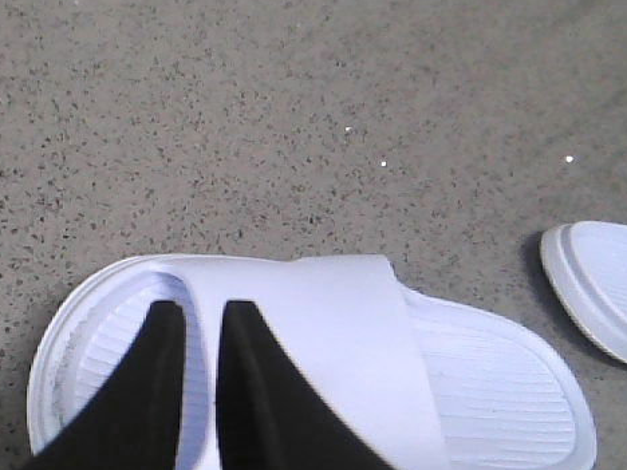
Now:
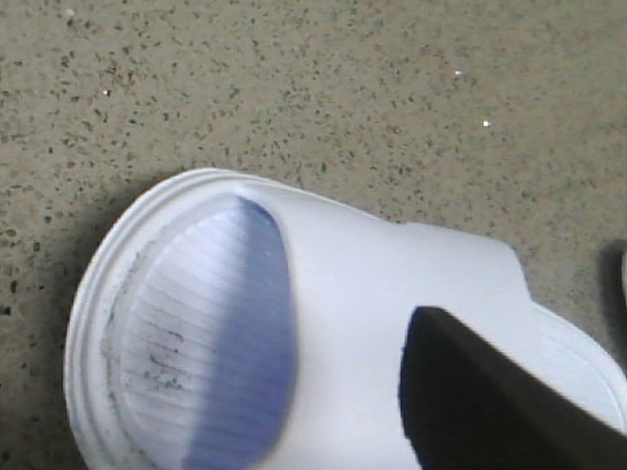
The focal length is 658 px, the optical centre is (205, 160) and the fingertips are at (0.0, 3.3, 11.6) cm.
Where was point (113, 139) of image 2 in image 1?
[51, 255]
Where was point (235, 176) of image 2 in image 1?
[153, 257]
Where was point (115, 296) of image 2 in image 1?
[57, 369]
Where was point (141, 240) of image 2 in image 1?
[73, 323]
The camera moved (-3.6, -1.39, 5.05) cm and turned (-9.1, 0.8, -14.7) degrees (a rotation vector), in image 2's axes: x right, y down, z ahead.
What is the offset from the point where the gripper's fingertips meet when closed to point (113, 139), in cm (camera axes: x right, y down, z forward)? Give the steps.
Match in image 1: (51, 255)
Lens distortion: small
Without the rotation = (51, 255) rotated by (9.1, -0.8, 14.7) degrees = (36, 108)
Shift in x = 36 − 113 = -77 px
Pixels from centre = 36 − 205 = -169 px
Depth = (focal length × move right − pixels from centre × move ahead) ÷ shift = (658 × (-3.6) − (-169) × 5.05) ÷ (-77) = (-2368.8 − (-853.45)) ÷ (-77) = -1515.35 ÷ (-77) = 19.7 cm
Right of the camera = (x − centre x) × depth ÷ focal length = (113 − 205) × 19.7 ÷ 658 = -2.8 cm
Down from the camera = (y − centre y) × depth ÷ focal length = (139 − 160) × 19.7 ÷ 658 = -0.6 cm
From the fingertips = (right, down, depth) − fingertips = (-2.8, -0.6, 19.7) − (0.0, 3.3, 11.6) = (-2.8, -3.9, 8.1) cm
Between the fingers? no
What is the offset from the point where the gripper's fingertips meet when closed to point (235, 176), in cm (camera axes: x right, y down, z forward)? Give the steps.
Match in image 1: (153, 257)
Lens distortion: small
Without the rotation = (153, 257) rotated by (9.1, -0.8, 14.7) degrees = (135, 136)
Shift in x = 135 − 235 = -100 px
Pixels from centre = 135 − 205 = -70 px
Depth = (focal length × move right − pixels from centre × move ahead) ÷ shift = (658 × (-3.6) − (-70) × 5.05) ÷ (-100) = (-2368.8 − (-353.5)) ÷ (-100) = -2015.3 ÷ (-100) = 20.2 cm
Right of the camera = (x − centre x) × depth ÷ focal length = (235 − 205) × 20.2 ÷ 658 = 0.9 cm
Down from the camera = (y − centre y) × depth ÷ focal length = (176 − 160) × 20.2 ÷ 658 = 0.5 cm
From the fingertips = (right, down, depth) − fingertips = (0.9, 0.5, 20.2) − (0.0, 3.3, 11.6) = (0.9, -2.8, 8.6) cm
Between the fingers? no
